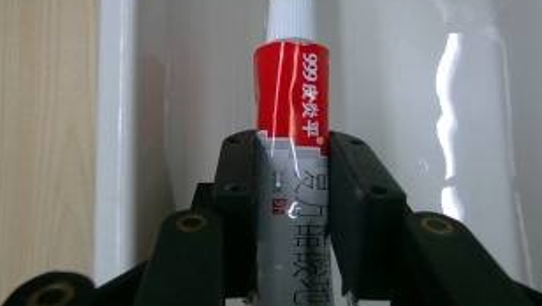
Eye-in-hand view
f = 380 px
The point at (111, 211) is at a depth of 7.7 in.
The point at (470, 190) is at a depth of 7.3 in.
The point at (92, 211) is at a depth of 7.9 in.
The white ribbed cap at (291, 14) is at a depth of 4.6 in.
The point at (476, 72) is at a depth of 7.4 in.
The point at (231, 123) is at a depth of 7.8 in.
